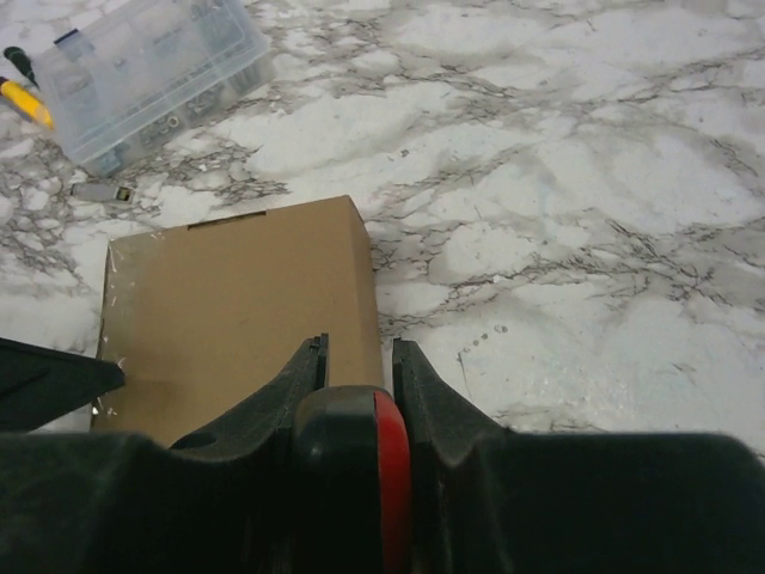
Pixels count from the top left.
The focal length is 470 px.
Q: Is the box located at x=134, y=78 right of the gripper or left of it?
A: left
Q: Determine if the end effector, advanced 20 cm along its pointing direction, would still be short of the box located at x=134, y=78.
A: yes
